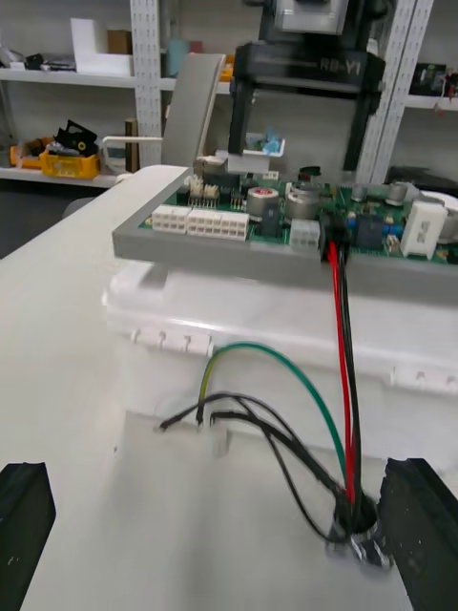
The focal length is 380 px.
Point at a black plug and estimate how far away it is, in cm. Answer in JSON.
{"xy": [329, 227], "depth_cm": 18.1}
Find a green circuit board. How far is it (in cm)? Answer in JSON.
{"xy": [339, 200], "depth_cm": 26.7}
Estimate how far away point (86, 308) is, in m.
0.39
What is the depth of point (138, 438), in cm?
25.8
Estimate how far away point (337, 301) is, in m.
0.17
